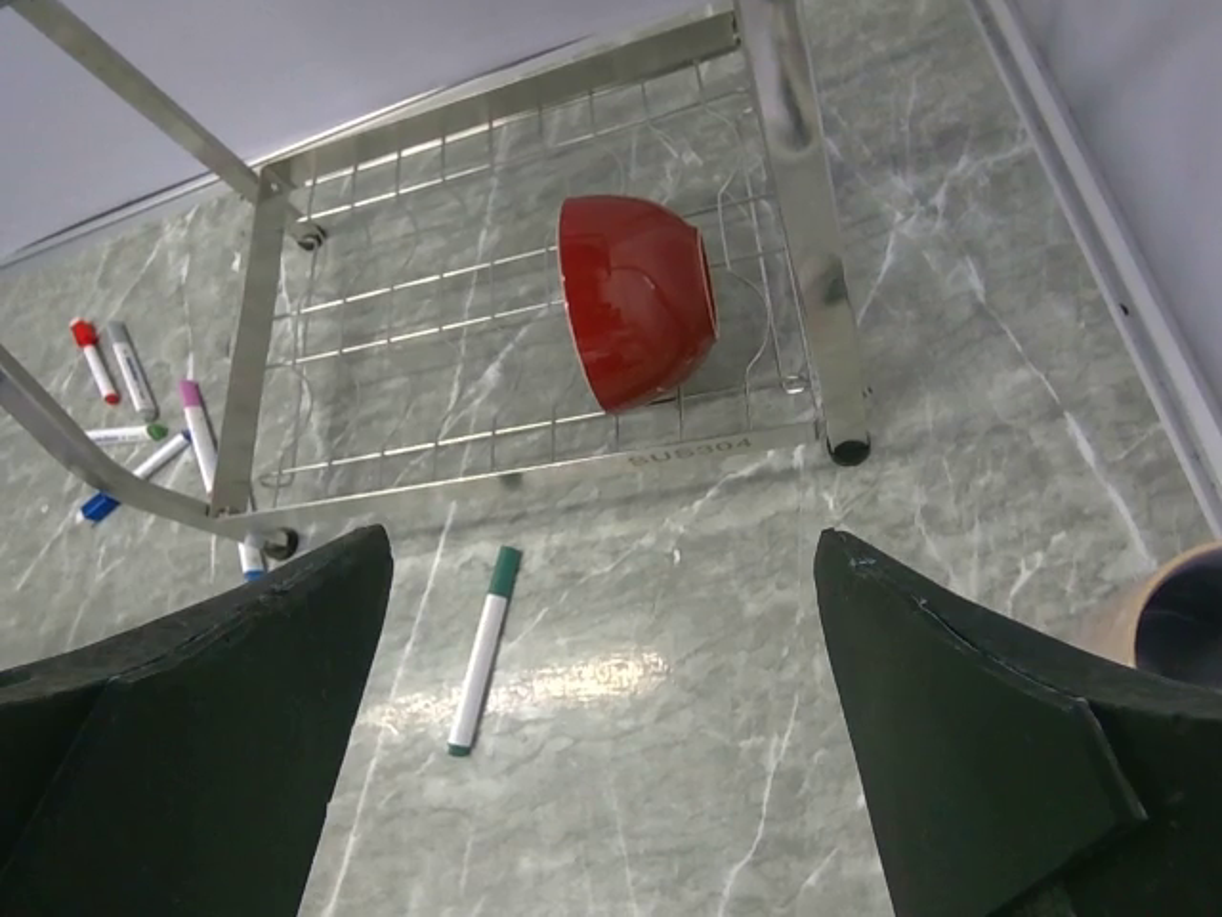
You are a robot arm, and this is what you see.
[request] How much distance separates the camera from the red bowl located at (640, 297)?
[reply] 34.5cm
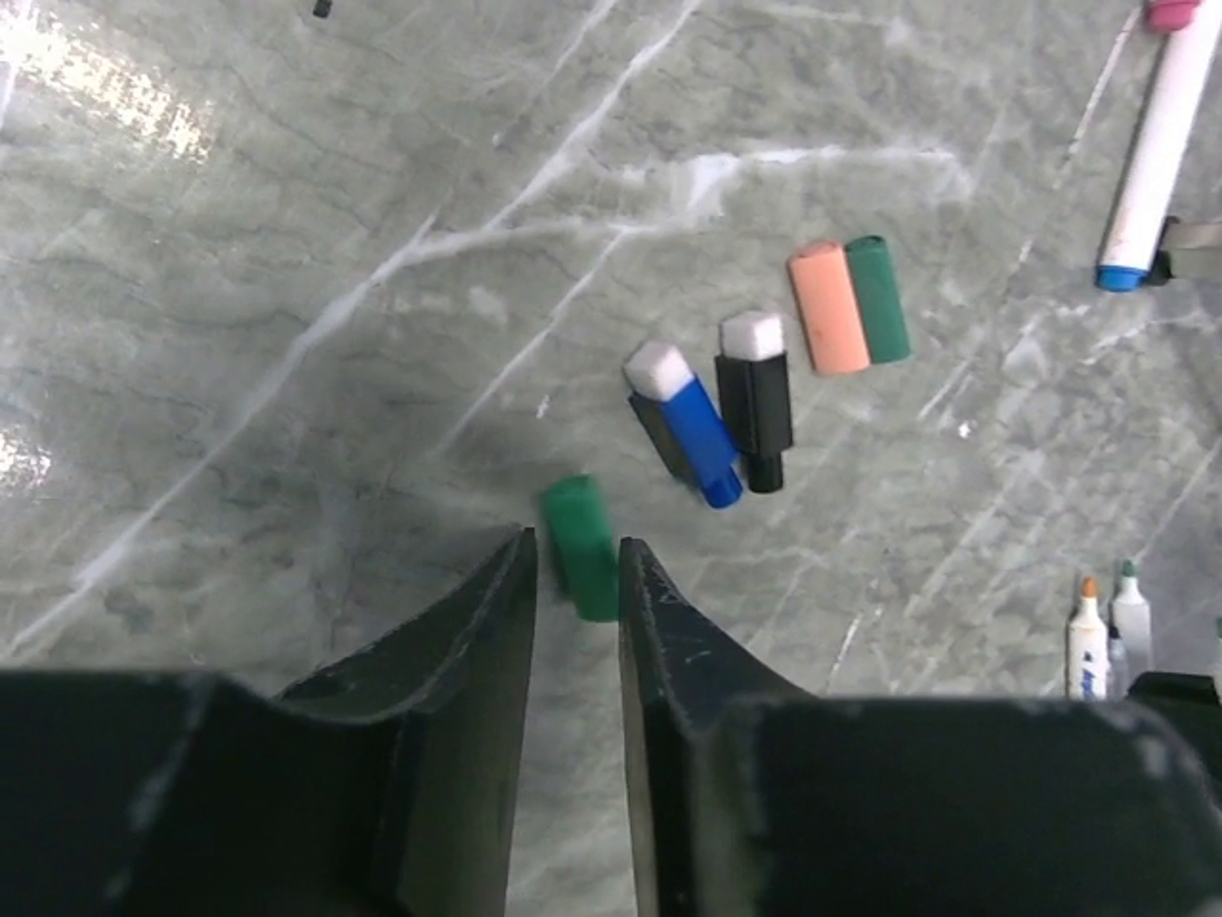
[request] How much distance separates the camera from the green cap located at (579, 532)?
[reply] 15.5cm
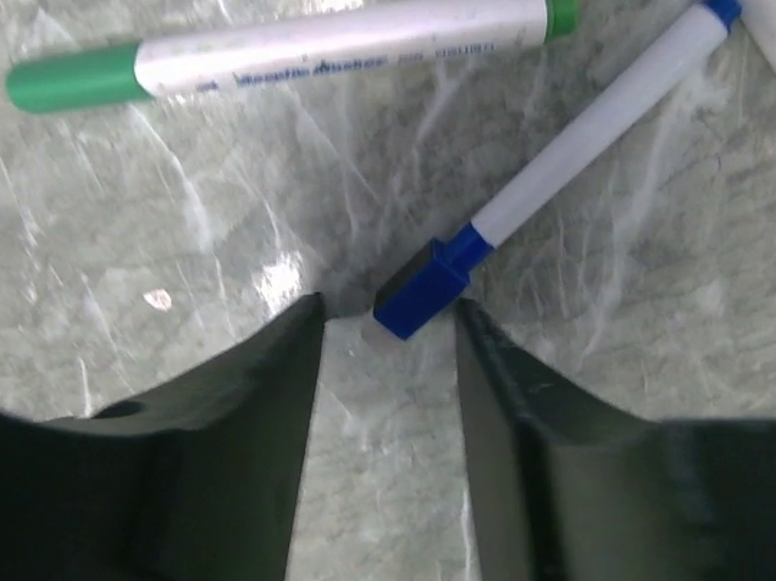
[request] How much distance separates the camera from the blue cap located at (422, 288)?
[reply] 13.6cm
